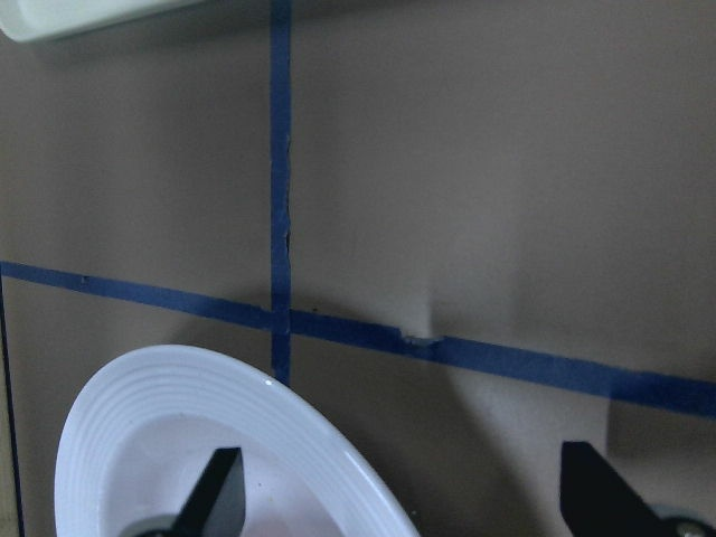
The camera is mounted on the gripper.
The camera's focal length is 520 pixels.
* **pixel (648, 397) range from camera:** 14 cm.
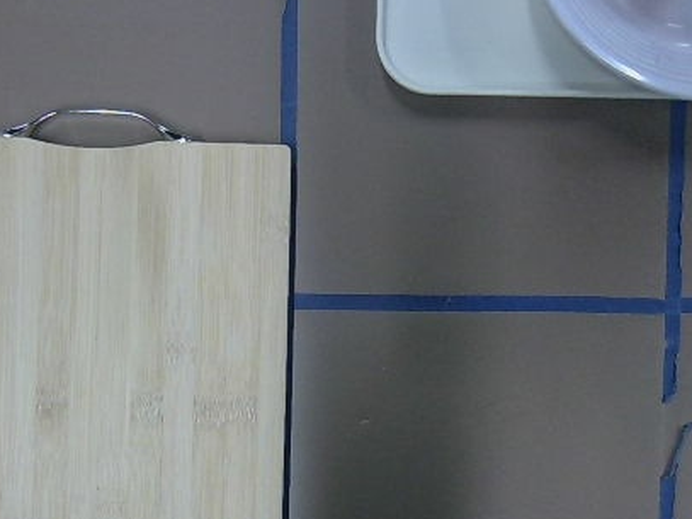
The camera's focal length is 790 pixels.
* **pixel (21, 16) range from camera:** 48 cm.
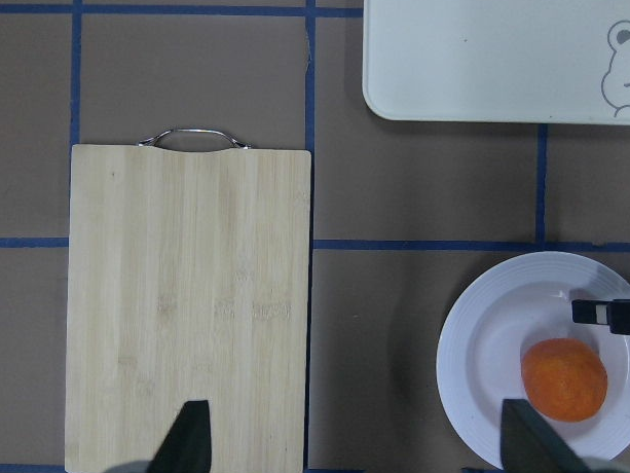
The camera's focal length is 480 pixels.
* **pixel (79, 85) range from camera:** 49 cm.
